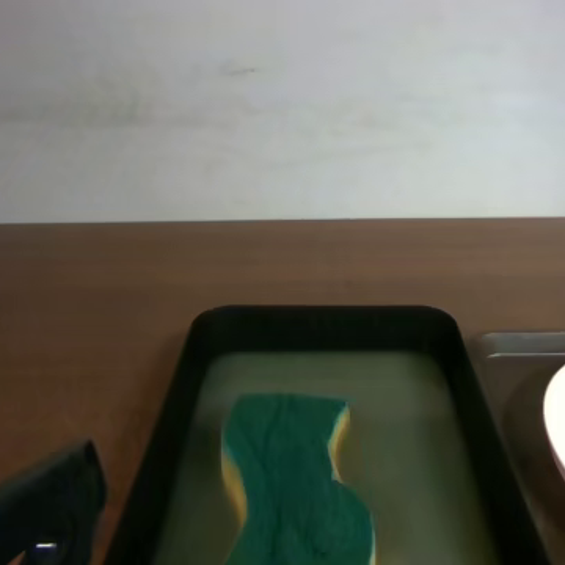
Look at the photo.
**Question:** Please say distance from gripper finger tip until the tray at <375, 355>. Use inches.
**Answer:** About 11.6 in.

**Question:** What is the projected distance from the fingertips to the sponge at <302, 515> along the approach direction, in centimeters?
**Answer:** About 9.6 cm.

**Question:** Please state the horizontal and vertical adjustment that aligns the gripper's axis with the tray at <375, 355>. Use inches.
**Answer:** Right: 0.6 in; down: 5.8 in.

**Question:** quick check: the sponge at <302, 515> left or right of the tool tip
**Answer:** Left.

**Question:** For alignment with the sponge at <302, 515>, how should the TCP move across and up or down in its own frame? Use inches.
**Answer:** Left: 1.0 in; down: 5.2 in.

